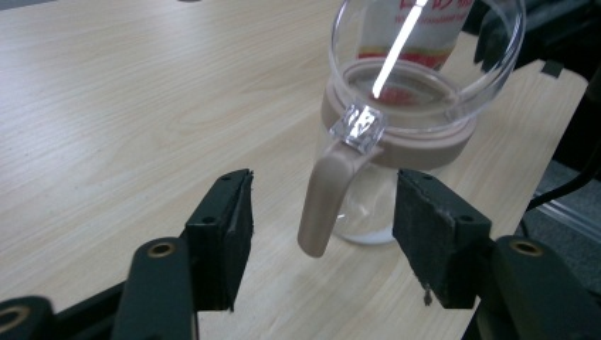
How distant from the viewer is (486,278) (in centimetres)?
7.0

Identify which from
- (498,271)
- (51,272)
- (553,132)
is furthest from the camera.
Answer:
(553,132)

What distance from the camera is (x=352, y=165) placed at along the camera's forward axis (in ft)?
0.426

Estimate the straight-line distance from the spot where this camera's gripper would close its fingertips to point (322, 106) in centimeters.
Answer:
6.4

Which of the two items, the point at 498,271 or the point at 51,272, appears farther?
the point at 51,272

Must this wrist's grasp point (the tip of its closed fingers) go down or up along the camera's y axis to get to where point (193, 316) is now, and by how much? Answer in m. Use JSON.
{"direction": "down", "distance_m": 0.018}

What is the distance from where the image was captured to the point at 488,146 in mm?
286

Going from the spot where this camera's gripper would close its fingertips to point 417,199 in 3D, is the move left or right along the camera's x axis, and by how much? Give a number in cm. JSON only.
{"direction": "right", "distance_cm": 2.4}

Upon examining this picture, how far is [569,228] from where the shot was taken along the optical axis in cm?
108.3

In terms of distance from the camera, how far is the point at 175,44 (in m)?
0.358

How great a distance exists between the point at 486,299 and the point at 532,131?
12.47 inches

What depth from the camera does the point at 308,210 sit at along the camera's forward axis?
0.484 feet

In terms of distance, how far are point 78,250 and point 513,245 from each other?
0.214 metres

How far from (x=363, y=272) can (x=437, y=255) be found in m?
0.118

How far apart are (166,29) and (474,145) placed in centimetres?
37.5

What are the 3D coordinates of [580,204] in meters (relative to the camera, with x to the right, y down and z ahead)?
(1.033, 0.127, 1.128)

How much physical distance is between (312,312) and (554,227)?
1.283 m

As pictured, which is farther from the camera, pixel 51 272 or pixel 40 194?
pixel 40 194

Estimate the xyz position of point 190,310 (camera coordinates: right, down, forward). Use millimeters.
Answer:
(-19, 24, 52)

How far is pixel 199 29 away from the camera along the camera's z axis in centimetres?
39.0

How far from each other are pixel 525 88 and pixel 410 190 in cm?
38.2

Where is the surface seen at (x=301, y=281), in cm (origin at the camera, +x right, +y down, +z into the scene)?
(0.0, 6.6, 18.2)

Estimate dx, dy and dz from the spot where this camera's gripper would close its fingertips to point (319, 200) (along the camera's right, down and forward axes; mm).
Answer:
(-1, 6, 25)

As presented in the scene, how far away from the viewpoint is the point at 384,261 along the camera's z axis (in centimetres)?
19.6

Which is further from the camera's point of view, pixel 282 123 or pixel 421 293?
pixel 282 123

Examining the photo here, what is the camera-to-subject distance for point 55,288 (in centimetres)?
16.5

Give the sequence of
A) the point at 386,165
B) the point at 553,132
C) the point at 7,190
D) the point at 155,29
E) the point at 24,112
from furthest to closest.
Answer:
the point at 155,29 → the point at 553,132 → the point at 24,112 → the point at 7,190 → the point at 386,165
